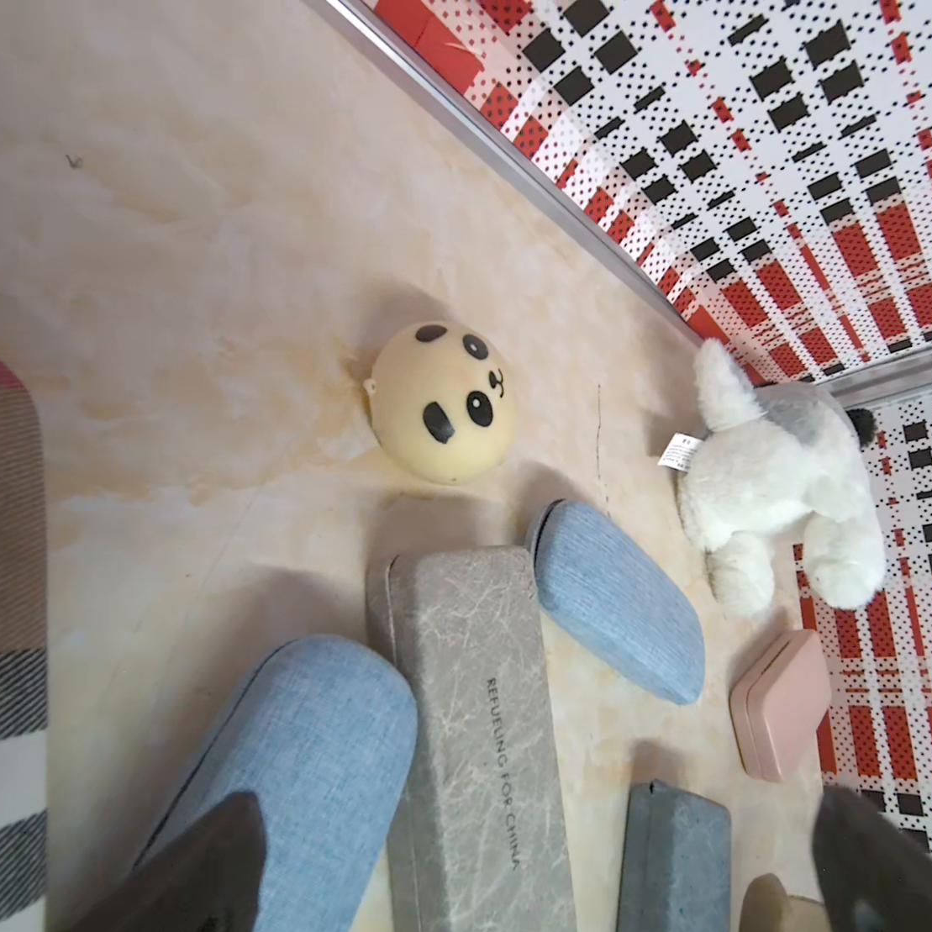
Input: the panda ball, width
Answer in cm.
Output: 6.1cm.
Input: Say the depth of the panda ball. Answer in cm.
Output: 22.8cm.
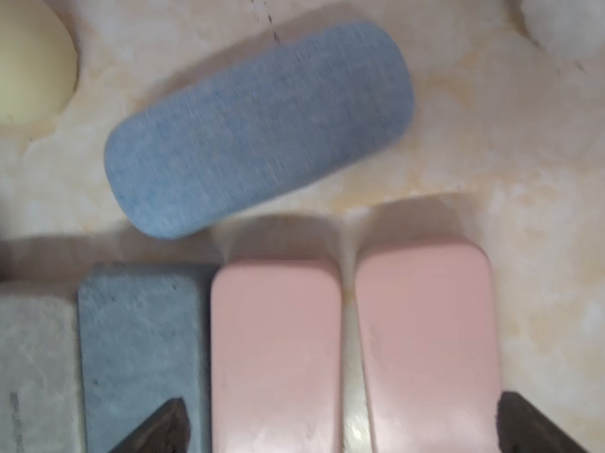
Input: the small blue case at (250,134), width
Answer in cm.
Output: 6.6cm.
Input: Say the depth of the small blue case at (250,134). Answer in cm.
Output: 16.3cm.
